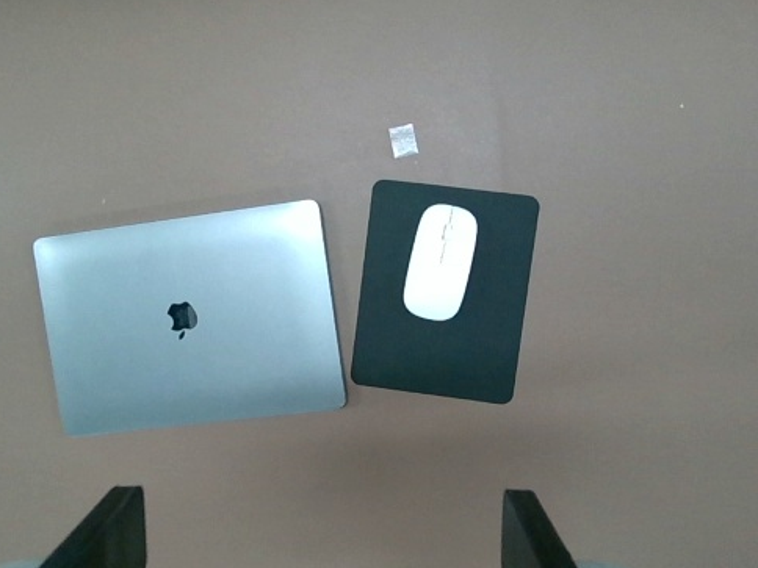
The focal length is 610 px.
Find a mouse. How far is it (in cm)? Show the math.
Location: (440, 262)
Edge pixels: (427, 317), (453, 206)
Size in pixels = √((453 − 427)² + (317 − 206)²) = 114 px
True size ≈ 11.1 cm
Depth = focal length × true size / size in pixels = 610 × 11.1 / 114 = 59.4 cm
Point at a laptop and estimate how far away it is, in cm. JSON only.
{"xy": [190, 315], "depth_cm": 60.4}
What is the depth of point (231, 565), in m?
0.644
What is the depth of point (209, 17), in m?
0.592
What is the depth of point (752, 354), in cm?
57.7
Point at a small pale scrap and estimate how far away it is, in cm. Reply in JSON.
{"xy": [404, 136], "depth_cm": 58.7}
